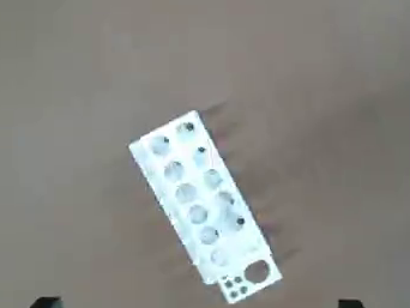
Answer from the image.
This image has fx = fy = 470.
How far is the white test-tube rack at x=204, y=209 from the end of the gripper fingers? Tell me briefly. 379 millimeters, roughly.
